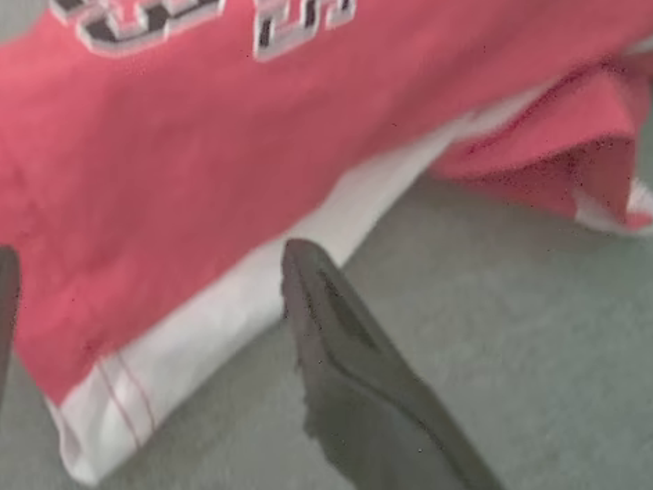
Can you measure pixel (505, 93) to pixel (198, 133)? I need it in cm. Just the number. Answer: 8.8
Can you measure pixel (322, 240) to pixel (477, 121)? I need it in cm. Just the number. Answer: 5.4
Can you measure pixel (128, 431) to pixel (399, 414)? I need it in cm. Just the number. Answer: 7.1
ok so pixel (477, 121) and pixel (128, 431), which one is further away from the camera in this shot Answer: pixel (477, 121)
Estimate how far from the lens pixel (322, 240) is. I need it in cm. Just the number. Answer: 17.1
